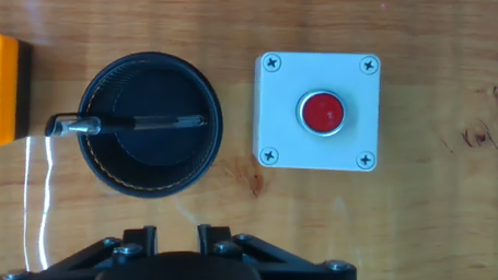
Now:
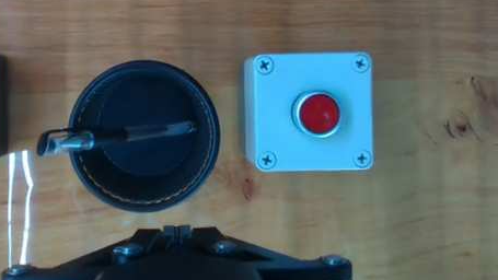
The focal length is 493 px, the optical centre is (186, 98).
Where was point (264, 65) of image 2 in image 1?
[271, 62]
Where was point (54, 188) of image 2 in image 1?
[69, 172]
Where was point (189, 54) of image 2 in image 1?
[206, 49]
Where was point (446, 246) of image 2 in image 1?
[457, 257]
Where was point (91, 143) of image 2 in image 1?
[98, 129]
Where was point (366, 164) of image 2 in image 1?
[369, 166]
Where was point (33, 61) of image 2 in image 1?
[56, 50]
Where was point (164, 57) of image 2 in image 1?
[181, 51]
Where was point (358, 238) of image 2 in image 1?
[366, 243]
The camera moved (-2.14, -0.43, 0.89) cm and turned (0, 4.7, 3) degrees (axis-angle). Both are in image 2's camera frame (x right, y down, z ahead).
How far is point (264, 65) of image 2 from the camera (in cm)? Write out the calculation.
Same point in image 1: (271, 62)
Lens distortion: small
Without the rotation = (271, 62) rotated by (0, -4.7, -3) degrees = (228, 59)
Disparity in x = 228 - 264 = -36 px
Pixels from centre = 228 - 186 = 42 px
Depth = (focal length * move right - pixels from centre * move ahead) / disparity = (493 * (-2.14) - 42 * 0.89) / (-36) = (-1055.02 - 37.38) / (-36) = -1092.4 / (-36) = 30.3 cm
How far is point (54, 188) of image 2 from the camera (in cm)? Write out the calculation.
Same point in image 1: (69, 172)
Lens distortion: small
Without the rotation = (69, 172) rotated by (0, -4.7, -3) degrees = (30, 181)
Disparity in x = 30 - 54 = -24 px
Pixels from centre = 30 - 186 = -156 px
Depth = (focal length * move right - pixels from centre * move ahead) / disparity = (493 * (-2.14) - (-156) * 0.89) / (-24) = (-1055.02 - (-138.84)) / (-24) = -916.18 / (-24) = 38.2 cm
